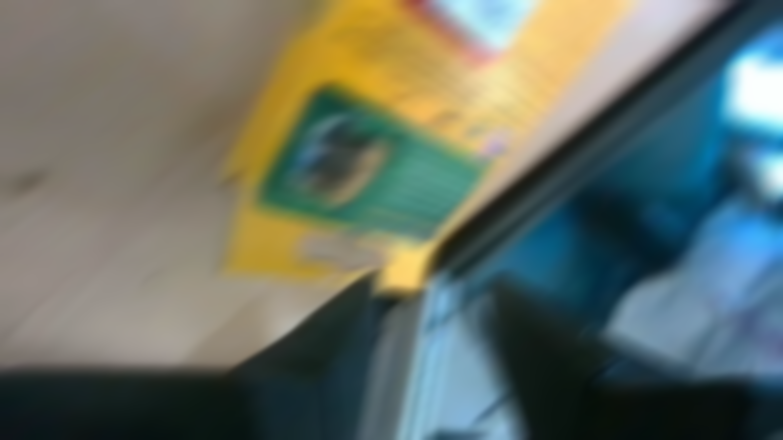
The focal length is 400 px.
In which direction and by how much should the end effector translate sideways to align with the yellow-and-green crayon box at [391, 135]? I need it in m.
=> The lateral shift required before the jaws line up with the yellow-and-green crayon box at [391, 135] is 0.011 meters to the left.
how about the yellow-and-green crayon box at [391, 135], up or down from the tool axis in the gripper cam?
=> From the wrist cam's viewpoint, getting the tool on the yellow-and-green crayon box at [391, 135] means going up.
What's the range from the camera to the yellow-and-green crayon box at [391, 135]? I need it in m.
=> Seen from the camera, the yellow-and-green crayon box at [391, 135] lies at a depth of 0.106 meters.
